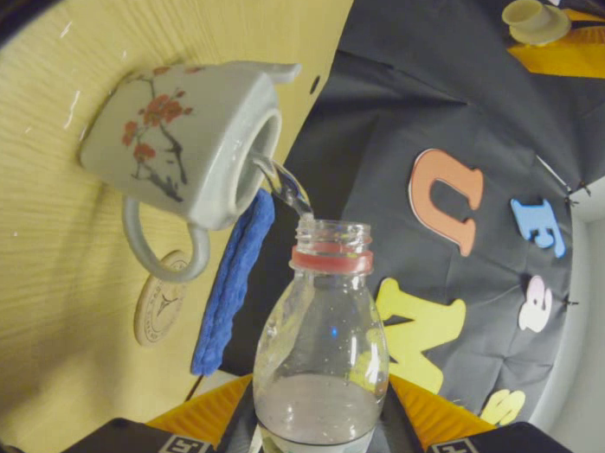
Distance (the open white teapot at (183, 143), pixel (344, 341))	99mm.
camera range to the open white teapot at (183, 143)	73mm.
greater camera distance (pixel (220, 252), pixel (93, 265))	Pixel (220, 252).
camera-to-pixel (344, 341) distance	101mm.
